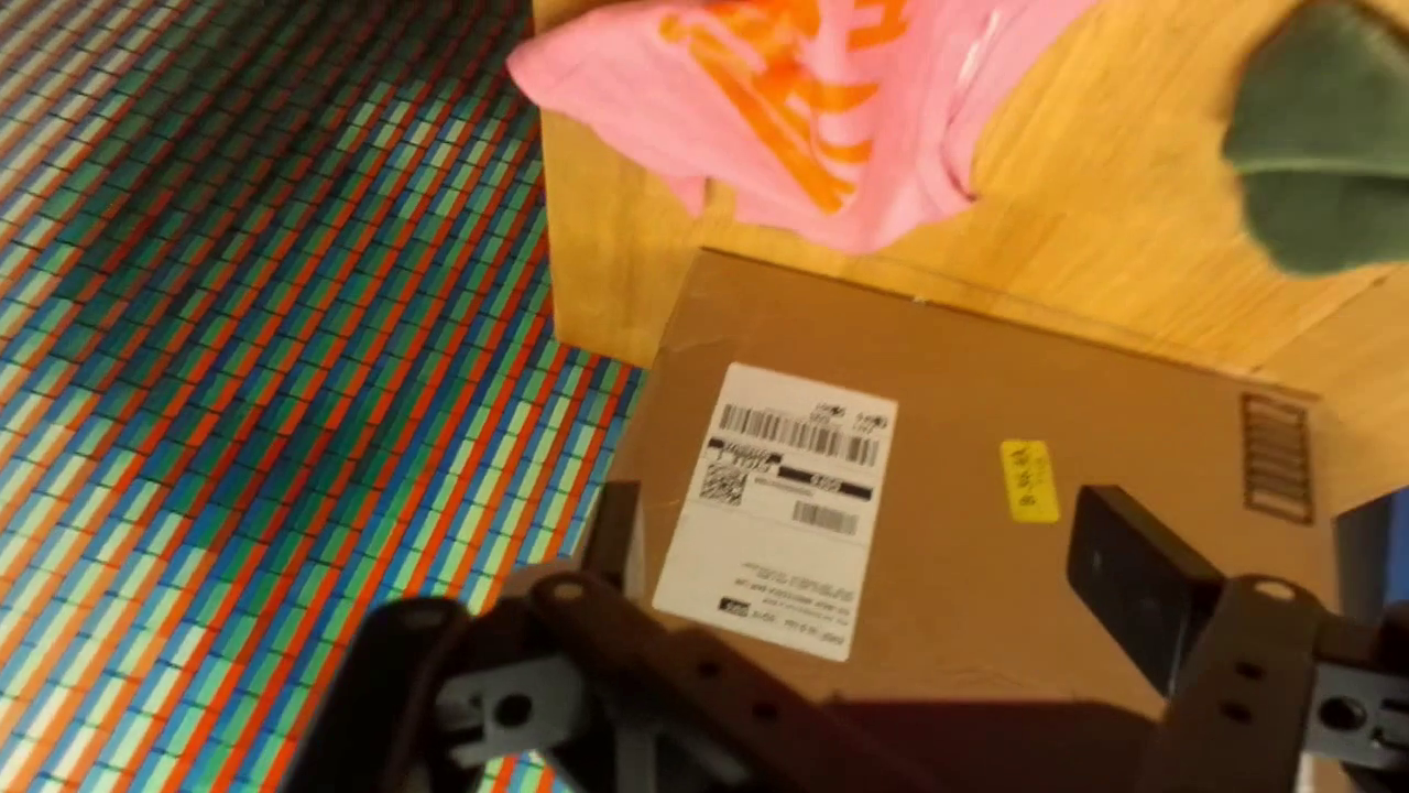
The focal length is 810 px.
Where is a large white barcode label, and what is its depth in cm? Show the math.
Position in the image: (782, 511)
Edge pixels: (690, 485), (872, 533)
Size in the image = sqrt((872 - 690)^2 + (533 - 485)^2) = 188 px
True size ≈ 9.9 cm
Distance = focal length * true size / size in the image = 810 * 9.9 / 188 = 42.7 cm
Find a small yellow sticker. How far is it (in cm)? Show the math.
Position in the image: (1030, 481)
Edge pixels: (1021, 439), (1036, 523)
Size in the image = sqrt((1036 - 1021)^2 + (523 - 439)^2) = 85 px
True size ≈ 4.9 cm
Distance = focal length * true size / size in the image = 810 * 4.9 / 85 = 46.7 cm
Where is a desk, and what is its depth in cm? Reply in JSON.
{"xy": [1111, 220], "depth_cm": 42.8}
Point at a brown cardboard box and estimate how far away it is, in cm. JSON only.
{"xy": [958, 442], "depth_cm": 45.4}
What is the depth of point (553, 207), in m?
0.54
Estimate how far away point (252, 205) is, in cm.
105.2
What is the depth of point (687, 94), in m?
0.38
